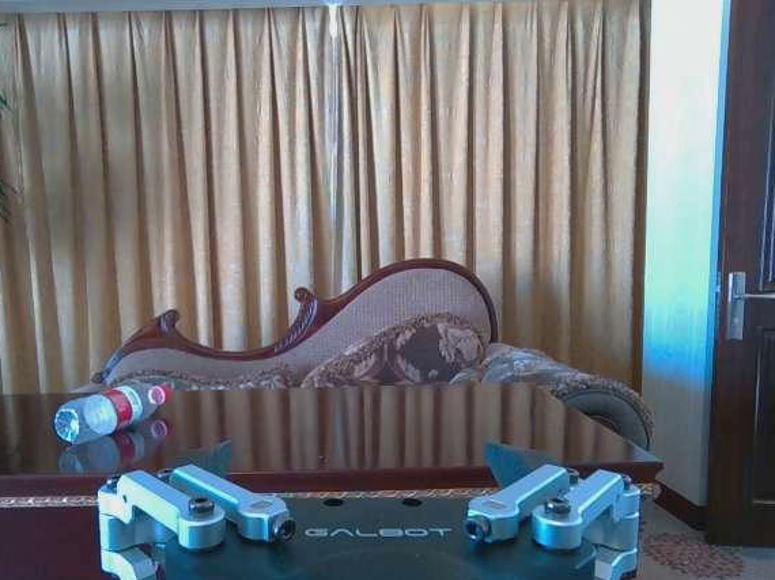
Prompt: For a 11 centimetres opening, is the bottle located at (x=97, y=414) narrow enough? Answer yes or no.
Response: yes

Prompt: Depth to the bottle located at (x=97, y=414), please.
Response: 758 millimetres

